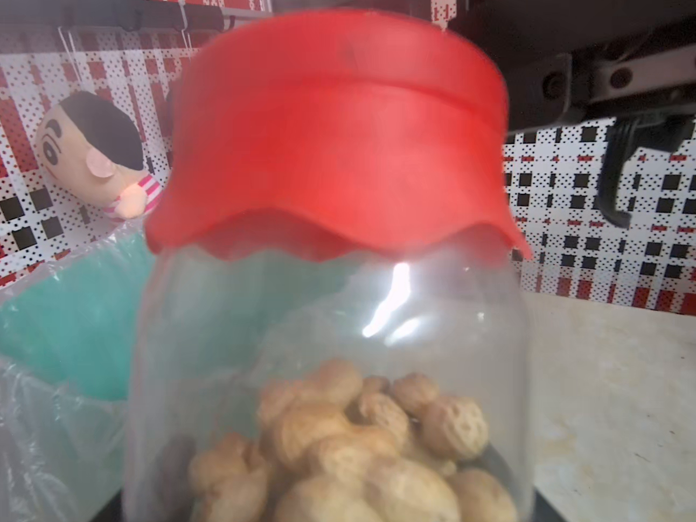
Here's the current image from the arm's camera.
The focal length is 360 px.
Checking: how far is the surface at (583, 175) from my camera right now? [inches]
23.6 in
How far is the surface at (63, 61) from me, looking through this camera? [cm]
39.9 cm
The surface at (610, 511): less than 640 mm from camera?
Yes
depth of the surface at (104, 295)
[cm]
26.6 cm
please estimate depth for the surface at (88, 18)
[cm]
37.4 cm
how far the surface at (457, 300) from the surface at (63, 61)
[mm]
539 mm
